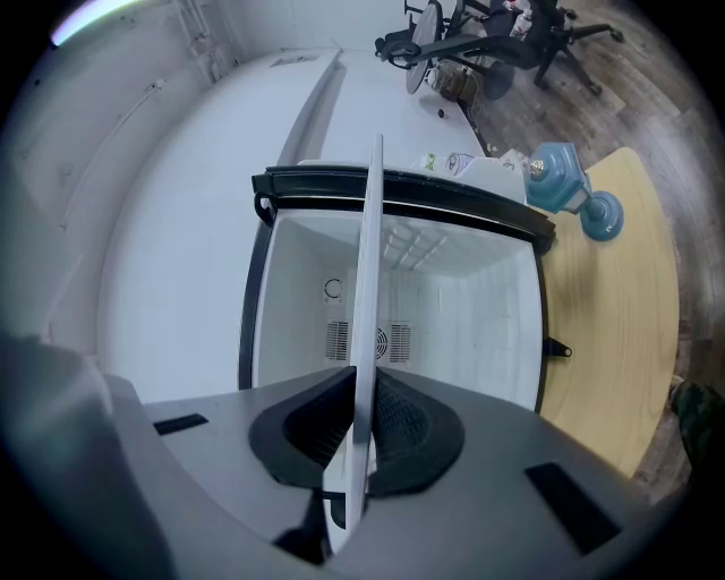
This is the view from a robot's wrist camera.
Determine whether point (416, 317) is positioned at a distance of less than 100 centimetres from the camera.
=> yep
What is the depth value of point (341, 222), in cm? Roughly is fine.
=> The camera is 22 centimetres from point (341, 222).
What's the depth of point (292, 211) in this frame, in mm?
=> 207 millimetres from the camera.
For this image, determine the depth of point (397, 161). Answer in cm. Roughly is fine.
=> 82 centimetres.
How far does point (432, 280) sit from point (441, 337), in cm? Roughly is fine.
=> Roughly 14 centimetres.
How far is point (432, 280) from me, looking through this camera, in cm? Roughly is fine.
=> Point (432, 280) sits about 41 centimetres away.
